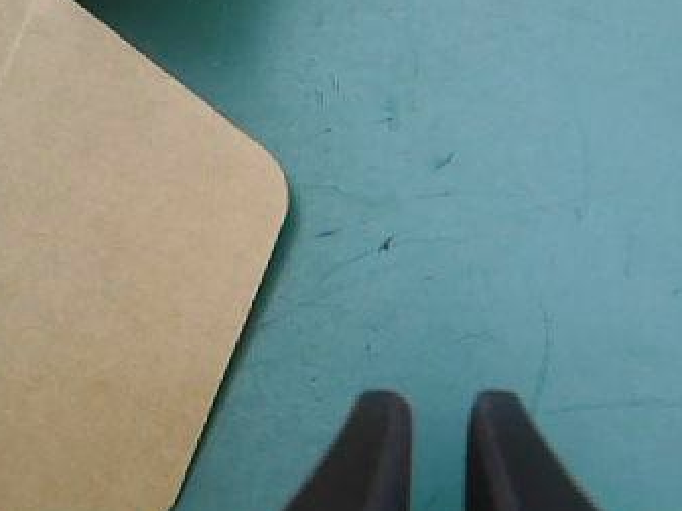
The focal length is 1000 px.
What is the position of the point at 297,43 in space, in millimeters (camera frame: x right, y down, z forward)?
(-14, -69, 326)

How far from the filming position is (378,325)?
306mm

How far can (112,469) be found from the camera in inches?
11.95

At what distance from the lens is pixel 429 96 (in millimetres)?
319

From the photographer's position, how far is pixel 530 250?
30.6cm

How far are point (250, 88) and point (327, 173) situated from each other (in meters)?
0.038

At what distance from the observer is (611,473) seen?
0.958 feet

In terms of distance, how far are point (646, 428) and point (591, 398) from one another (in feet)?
0.059

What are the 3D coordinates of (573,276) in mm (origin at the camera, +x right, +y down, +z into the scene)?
(71, 7, 304)

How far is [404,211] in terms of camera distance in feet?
1.025

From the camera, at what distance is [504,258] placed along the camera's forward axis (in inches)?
12.07

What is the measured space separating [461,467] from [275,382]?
0.200ft

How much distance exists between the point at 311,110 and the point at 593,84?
91 mm

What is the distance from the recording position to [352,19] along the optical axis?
12.85 inches

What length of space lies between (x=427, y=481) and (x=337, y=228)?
0.081 m

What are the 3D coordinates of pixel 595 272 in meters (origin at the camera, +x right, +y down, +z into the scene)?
(0.078, 0.005, 0.303)

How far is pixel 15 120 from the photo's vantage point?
32.7 centimetres
